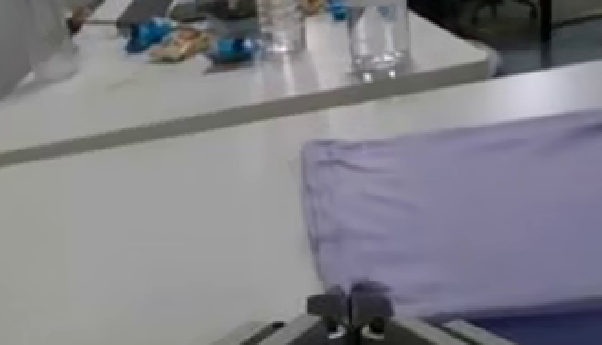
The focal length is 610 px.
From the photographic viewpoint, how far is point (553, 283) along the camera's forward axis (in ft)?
1.004

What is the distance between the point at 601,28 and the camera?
10.698 feet

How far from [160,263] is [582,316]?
24.2cm

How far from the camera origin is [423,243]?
0.357m

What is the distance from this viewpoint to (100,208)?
1.522 feet

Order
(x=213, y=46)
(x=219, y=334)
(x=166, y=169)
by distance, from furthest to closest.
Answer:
1. (x=213, y=46)
2. (x=166, y=169)
3. (x=219, y=334)

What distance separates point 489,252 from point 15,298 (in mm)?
283

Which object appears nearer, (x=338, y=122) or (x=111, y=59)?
(x=338, y=122)

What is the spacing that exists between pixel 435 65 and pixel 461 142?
7.81 inches

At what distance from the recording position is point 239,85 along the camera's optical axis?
0.684m

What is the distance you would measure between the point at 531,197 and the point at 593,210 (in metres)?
0.038

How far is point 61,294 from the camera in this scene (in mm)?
368

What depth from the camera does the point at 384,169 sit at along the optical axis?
448 millimetres

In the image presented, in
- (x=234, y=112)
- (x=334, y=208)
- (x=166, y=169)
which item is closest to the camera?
(x=334, y=208)

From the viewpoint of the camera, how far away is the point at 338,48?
2.484 ft

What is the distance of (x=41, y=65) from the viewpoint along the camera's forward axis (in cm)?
83.8

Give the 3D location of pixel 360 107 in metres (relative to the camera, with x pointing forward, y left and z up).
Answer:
(0.569, -0.056, 0.061)

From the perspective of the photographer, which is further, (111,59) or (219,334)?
(111,59)

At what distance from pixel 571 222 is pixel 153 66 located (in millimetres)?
624

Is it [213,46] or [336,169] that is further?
[213,46]

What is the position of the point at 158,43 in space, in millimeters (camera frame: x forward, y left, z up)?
(878, 206, 188)

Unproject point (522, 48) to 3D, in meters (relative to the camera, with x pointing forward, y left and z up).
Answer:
(3.176, -1.176, 0.658)

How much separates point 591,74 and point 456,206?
0.847ft
